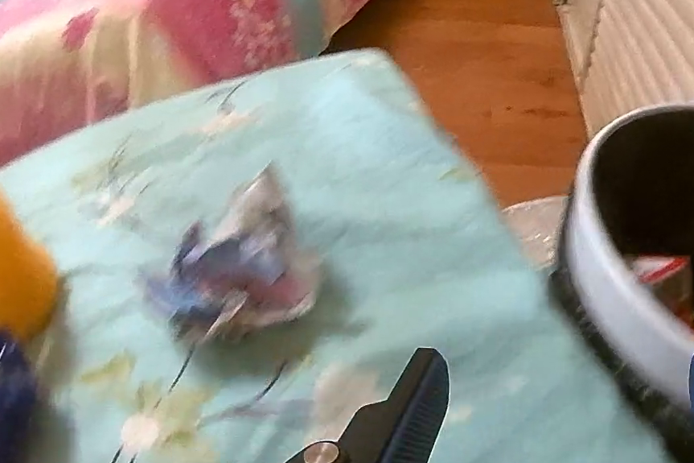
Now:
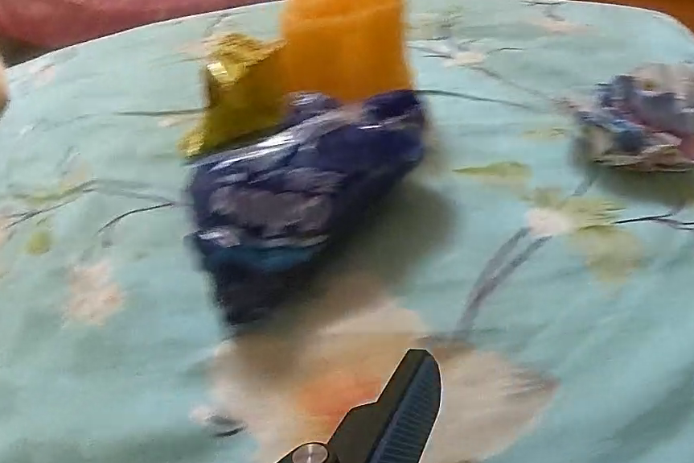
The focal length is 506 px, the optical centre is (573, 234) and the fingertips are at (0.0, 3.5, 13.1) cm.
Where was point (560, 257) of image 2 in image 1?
out of view
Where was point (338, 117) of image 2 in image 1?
out of view
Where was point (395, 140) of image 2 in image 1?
out of view
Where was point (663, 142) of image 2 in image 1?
[230, 308]
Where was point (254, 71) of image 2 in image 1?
out of view
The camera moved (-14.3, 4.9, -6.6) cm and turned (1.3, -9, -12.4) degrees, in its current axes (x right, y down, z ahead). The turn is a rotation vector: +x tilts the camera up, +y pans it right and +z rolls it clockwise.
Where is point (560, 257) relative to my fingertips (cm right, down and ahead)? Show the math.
Same point in image 1: out of view, so can't triangulate
Estimated depth ≈ 20.3 cm
Right of the camera = (x - centre x) * depth / focal length = (560 - 573) * 20.3 / 506 = -0.5 cm
Down from the camera = (y - centre y) * depth / focal length = (257 - 234) * 20.3 / 506 = 0.9 cm
From the fingertips = (right, down, depth) - fingertips = (-0.5, 0.9, 20.3) - (0.0, 3.5, 13.1) = (-0.5, -2.6, 7.2) cm
If I closed now, would that point be between the fingertips? no
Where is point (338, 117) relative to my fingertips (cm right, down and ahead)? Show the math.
Same point in image 1: out of view, so can't triangulate
Estimated depth ≈ 16.3 cm
Right of the camera ≈ -8.4 cm
Down from the camera ≈ -4.2 cm
From the fingertips = (right, down, depth) - fingertips = (-8.4, -4.2, 16.3) - (0.0, 3.5, 13.1) = (-8.4, -7.7, 3.2) cm
If I closed now, would that point be between the fingertips? no
